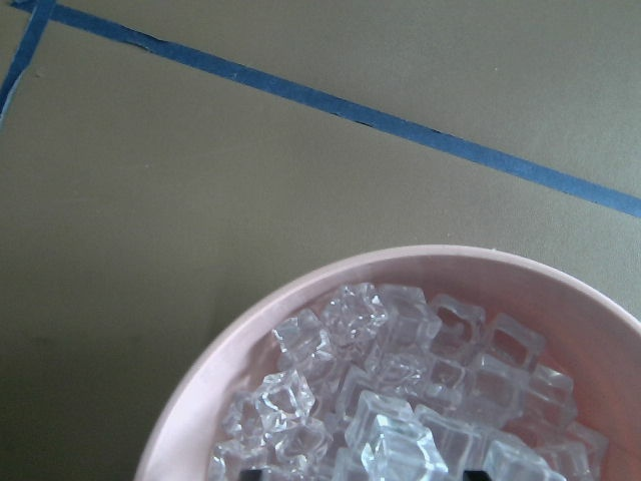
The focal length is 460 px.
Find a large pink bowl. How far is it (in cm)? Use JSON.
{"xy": [593, 336], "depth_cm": 17.4}
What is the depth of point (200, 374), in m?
0.152
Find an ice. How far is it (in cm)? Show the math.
Location: (457, 341)
Endpoints: (443, 356), (462, 303)
Apparent span = √((462 − 443)² + (356 − 303)²) = 56 px
True span ≈ 2.5 cm
Distance = focal length × true span / apparent span = 460 × 2.5 / 56 = 20.5 cm
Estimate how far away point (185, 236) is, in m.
0.251
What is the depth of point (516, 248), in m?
0.252
